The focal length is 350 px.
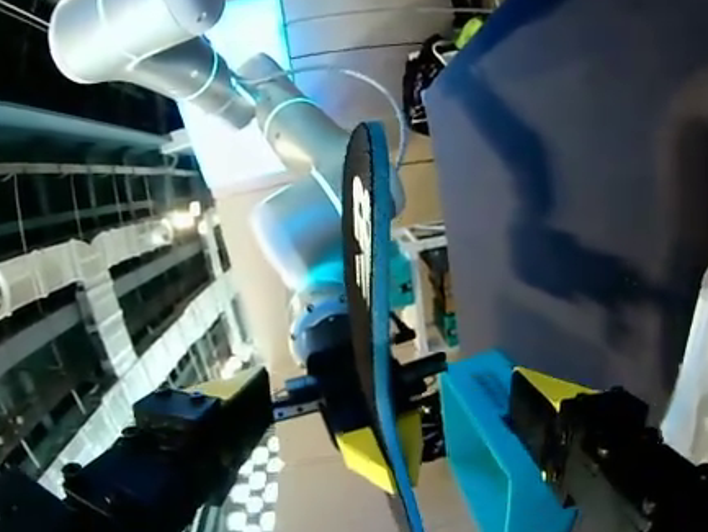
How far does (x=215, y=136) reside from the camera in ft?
5.487

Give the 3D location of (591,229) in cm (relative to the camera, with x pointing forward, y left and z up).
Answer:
(33.7, -27.8, 3.9)

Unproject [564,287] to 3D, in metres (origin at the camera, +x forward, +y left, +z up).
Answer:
(0.414, -0.289, -0.034)

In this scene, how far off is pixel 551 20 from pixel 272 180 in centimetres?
203.8

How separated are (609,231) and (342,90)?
191.8 cm

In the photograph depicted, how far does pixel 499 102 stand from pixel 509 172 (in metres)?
0.120

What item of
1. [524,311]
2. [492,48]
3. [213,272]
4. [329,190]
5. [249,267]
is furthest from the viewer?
[213,272]

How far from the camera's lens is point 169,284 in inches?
243.55

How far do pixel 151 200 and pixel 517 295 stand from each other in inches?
273.18

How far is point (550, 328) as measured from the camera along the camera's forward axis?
470 millimetres

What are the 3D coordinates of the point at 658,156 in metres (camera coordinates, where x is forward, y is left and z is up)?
(0.207, -0.268, 0.094)

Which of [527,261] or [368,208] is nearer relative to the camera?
[368,208]

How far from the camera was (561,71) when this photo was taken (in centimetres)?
30.9

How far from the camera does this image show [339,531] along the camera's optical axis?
162.8cm

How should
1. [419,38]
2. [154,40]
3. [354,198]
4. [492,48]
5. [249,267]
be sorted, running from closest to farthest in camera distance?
1. [354,198]
2. [154,40]
3. [492,48]
4. [419,38]
5. [249,267]

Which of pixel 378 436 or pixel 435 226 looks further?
pixel 435 226

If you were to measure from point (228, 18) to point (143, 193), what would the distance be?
5583 millimetres

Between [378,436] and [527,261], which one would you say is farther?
[527,261]

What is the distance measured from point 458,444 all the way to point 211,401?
84.1 cm

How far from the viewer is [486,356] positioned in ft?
2.261

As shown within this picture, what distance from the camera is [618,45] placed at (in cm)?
20.6

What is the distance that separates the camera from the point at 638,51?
18.5 cm

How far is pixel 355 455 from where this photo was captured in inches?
6.34
